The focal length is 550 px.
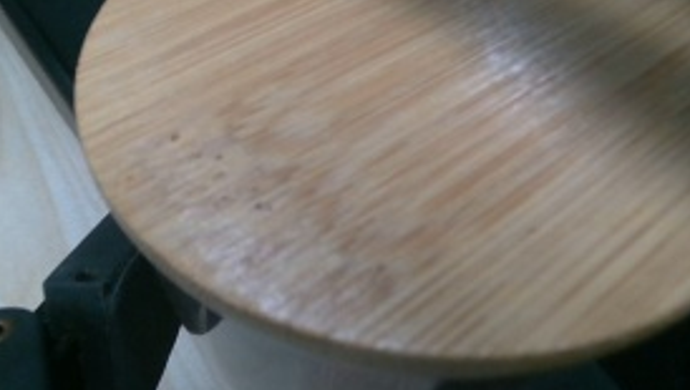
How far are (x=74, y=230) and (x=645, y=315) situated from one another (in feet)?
0.528

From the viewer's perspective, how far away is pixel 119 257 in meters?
0.071

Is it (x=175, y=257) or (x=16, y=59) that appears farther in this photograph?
(x=16, y=59)

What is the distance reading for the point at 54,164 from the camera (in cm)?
17.6

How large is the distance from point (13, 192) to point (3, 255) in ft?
0.072

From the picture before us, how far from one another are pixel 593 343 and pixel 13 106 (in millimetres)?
201

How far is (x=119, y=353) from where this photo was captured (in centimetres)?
6.8

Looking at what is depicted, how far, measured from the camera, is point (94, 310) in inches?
2.56

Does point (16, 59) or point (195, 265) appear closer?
point (195, 265)

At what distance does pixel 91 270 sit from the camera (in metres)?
0.068

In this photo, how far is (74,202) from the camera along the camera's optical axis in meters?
0.170

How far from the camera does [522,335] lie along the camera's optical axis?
4.6 centimetres

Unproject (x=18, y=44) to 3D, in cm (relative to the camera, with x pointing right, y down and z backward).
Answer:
(-12.4, -5.8, -20.0)

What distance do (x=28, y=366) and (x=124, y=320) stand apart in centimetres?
1.3

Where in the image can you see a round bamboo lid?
[431,117]

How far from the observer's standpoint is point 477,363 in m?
0.045

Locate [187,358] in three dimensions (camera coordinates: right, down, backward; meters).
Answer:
(-0.044, 0.045, -0.150)
